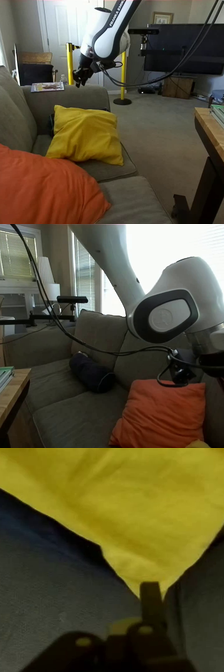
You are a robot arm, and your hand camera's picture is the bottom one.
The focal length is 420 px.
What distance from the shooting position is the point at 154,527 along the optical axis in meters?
0.37

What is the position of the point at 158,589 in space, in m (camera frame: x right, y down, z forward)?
(0.017, 0.011, 0.159)

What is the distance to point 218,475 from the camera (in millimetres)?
338

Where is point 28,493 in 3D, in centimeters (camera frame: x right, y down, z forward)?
(-7.2, -5.8, 37.1)

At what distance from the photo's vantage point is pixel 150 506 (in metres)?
0.36

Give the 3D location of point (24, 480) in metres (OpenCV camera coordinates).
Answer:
(-0.074, -0.068, 0.362)

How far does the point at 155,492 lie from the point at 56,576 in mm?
251

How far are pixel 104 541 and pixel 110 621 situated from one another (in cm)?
24.1

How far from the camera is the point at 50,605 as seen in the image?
1.835ft

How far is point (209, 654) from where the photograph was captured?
0.61m

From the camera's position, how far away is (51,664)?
10.9 cm

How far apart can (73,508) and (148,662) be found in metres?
0.28

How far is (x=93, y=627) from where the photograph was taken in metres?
0.59

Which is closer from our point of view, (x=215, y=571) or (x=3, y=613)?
(x=3, y=613)

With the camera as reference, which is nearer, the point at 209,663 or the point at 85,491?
the point at 85,491

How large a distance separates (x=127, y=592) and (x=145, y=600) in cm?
46.7

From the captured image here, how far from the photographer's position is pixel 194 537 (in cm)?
38.2

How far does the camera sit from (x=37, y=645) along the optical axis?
0.56m

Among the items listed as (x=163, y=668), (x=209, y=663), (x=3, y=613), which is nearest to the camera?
(x=163, y=668)

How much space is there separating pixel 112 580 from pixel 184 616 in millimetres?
147

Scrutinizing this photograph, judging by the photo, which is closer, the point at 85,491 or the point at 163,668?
the point at 163,668

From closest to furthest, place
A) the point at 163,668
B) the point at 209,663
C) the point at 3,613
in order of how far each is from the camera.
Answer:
the point at 163,668
the point at 3,613
the point at 209,663

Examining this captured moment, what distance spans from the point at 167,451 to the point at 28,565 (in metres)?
0.28
